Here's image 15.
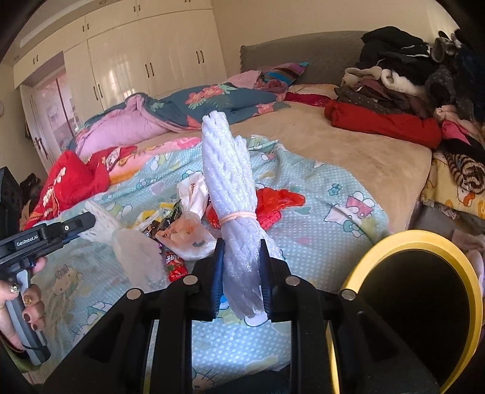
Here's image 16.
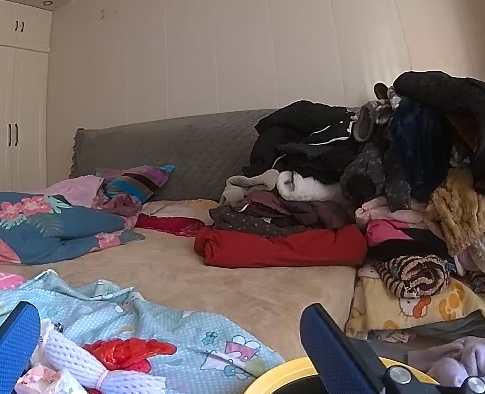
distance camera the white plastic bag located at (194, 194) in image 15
It's 31.1 cm away.
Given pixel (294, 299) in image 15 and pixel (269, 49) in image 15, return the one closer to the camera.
Pixel (294, 299) in image 15 is nearer the lens.
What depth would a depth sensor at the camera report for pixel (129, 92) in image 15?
198.1 cm or so.
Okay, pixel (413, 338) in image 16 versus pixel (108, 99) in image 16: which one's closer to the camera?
Pixel (413, 338) in image 16, I think.
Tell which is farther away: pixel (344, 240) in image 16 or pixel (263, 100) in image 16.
Pixel (263, 100) in image 16.
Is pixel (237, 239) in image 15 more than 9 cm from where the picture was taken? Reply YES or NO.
YES
